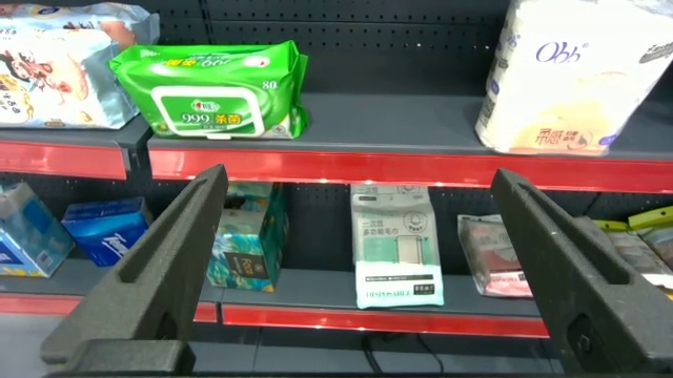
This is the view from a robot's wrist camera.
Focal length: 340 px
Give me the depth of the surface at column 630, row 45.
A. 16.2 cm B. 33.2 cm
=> B.
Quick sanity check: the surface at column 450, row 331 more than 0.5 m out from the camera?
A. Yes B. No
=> A.
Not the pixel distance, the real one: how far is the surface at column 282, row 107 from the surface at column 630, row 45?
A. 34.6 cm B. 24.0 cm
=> A.
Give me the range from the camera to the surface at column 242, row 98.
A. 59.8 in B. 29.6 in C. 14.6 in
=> C.
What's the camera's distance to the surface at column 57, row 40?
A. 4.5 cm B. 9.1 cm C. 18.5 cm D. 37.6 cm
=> D.
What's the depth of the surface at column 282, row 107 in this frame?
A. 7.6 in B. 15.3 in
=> B.
